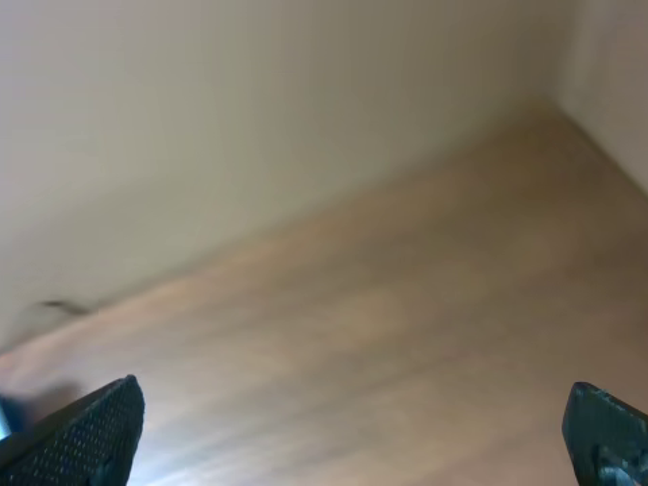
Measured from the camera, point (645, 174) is 46.3cm away.
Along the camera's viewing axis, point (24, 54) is 32.6cm out.
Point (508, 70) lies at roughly 51.4cm from the camera.
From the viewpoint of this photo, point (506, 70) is 51.4cm away.
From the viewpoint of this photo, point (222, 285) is 54.4cm away.
